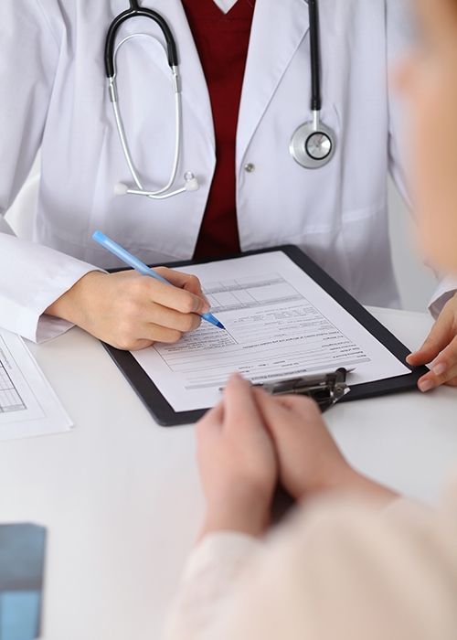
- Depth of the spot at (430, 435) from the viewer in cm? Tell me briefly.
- 81.9 cm or so.
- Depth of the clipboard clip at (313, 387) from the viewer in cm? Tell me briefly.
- 83.1 cm or so.
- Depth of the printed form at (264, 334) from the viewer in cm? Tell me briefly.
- 92.3 cm or so.
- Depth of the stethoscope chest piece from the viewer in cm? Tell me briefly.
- 113.4 cm or so.
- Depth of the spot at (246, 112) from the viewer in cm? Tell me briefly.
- 110.5 cm or so.
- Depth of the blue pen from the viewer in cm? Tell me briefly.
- 91.7 cm or so.
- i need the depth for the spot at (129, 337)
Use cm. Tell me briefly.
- Roughly 88.7 cm from the viewpoint.
